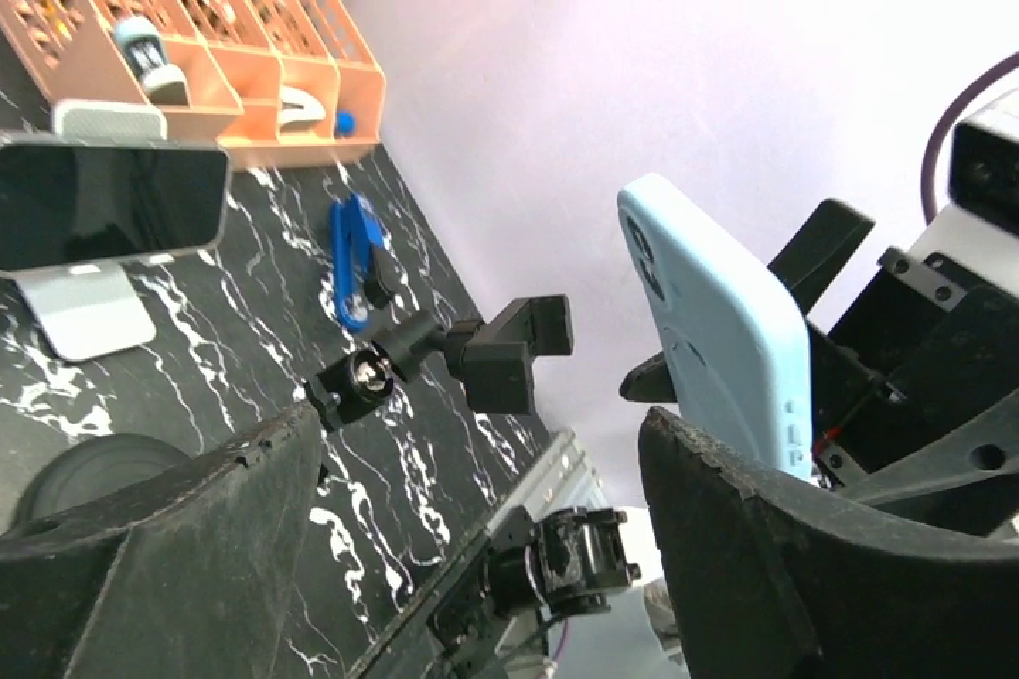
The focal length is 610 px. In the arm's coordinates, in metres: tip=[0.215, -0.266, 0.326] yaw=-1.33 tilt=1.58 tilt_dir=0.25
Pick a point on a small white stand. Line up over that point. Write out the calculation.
Small white stand: pixel (84, 300)
Going straight down, the gripper lands at: (2, 642)
Offset right in the image ≈ -0.048 m, after correcting for the viewing angle (in raw pixels, the point is right of the landing spot)
Offset up in the image ≈ 0.198 m
Image right, in the arm's axes = (cos(yaw), sin(yaw)) = (cos(-1.33), sin(-1.33)) = (0.238, -0.971)
Image up, in the arm's axes = (-sin(yaw), cos(yaw)) = (0.971, 0.238)
Move = offset right × image right + offset up × image up = -0.048 × (0.238, -0.971) + 0.198 × (0.971, 0.238) = (0.181, 0.094) m
Goal = tip + move = (0.215, -0.266) + (0.181, 0.094) = (0.396, -0.172) m
Distance to move = √(0.181² + 0.094²) = 0.204 m
Lined up before moving (within 0.02 m)? 0.204 ≥ 0.02, so no
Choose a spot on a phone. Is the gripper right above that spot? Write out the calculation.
Phone: pixel (84, 201)
Going straight down, the gripper lands at: (2, 642)
Offset right in the image ≈ -0.083 m, after correcting for the viewing angle (in raw pixels, the point is right of the landing spot)
Offset up in the image ≈ 0.194 m
Image right, in the arm's axes = (cos(yaw), sin(yaw)) = (cos(-1.33), sin(-1.33)) = (0.238, -0.971)
Image up, in the arm's axes = (-sin(yaw), cos(yaw)) = (0.971, 0.238)
Move = offset right × image right + offset up × image up = -0.083 × (0.238, -0.971) + 0.194 × (0.971, 0.238) = (0.169, 0.127) m
Goal = tip + move = (0.215, -0.266) + (0.169, 0.127) = (0.384, -0.139) m
Distance to move = √(0.169² + 0.127²) = 0.211 m
Lined up (within 0.02 m)? 0.211 ≥ 0.02, so no
